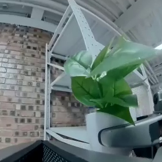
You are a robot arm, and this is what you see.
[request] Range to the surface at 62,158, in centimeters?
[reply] 5.8 centimeters
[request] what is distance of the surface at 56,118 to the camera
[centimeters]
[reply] 78.1 centimeters
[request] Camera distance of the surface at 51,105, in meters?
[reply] 0.797 meters
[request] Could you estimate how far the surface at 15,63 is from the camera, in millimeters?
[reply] 711 millimeters
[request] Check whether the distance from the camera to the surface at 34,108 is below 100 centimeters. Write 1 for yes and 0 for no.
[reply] 1
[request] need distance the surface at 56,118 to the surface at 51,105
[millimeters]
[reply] 144 millimeters
